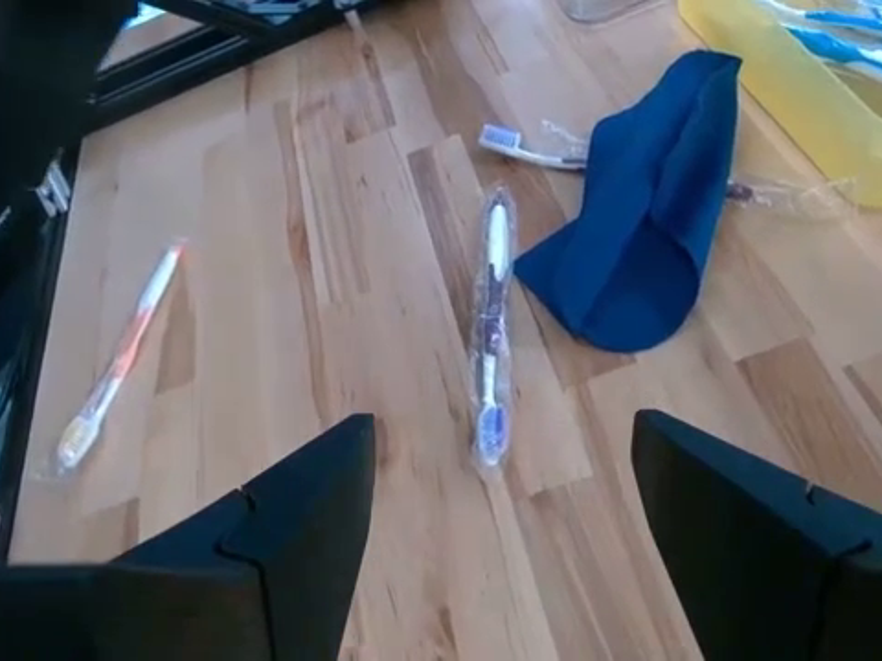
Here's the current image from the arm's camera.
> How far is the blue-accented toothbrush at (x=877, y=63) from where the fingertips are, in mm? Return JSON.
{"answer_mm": 369}
